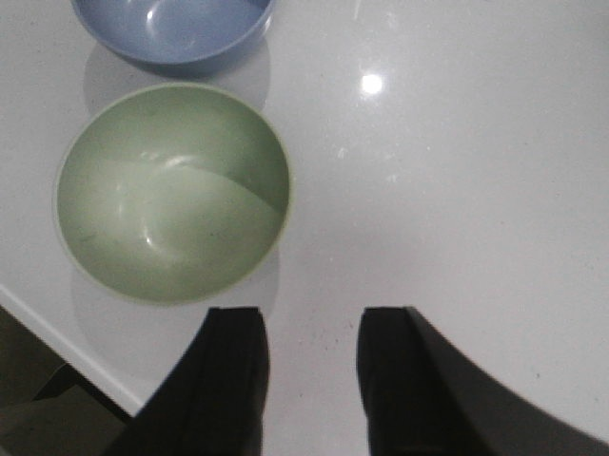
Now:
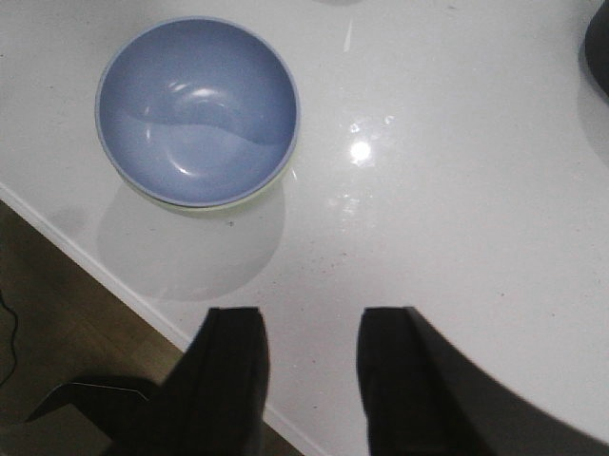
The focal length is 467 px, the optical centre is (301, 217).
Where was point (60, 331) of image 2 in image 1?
hidden
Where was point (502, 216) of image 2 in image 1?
[544, 276]
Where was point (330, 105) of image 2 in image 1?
[334, 130]
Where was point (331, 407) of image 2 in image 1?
out of view
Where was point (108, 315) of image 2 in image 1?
hidden
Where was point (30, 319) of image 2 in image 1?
hidden
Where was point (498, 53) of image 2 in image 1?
[546, 51]
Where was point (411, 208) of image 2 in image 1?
[432, 268]
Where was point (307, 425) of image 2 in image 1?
out of view
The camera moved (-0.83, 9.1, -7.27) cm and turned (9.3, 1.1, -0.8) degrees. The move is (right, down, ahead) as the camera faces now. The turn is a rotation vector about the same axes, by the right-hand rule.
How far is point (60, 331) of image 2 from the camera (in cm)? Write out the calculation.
In image 1: hidden, so can't triangulate
Estimated depth ≈ 108.5 cm
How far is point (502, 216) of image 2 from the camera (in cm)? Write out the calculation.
In image 1: (544, 276)
Lens distortion: small
With the camera's turn undone = (544, 276) rotated by (-9.3, -1.1, 0.8) degrees = (540, 358)
Parallax in y = 358 - 216 = 142 px
Pixels from centre = 358 - 217 = 141 px
Depth = (focal length * move down - pixels from centre * move ahead) / parallax = (467 * 9.1 - 141 * (-7.27)) / 142 = (4249.7 - (-1025.07)) / 142 = 5274.77 / 142 = 37.1 cm
